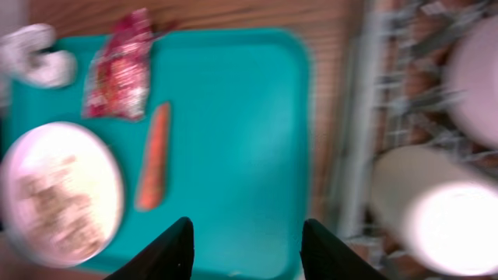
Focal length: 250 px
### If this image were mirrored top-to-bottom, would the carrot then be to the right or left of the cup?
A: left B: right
A

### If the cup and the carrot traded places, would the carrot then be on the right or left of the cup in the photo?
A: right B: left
A

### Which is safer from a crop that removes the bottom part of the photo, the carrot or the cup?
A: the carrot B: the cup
A

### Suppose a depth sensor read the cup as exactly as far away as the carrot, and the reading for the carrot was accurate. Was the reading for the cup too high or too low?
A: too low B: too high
B

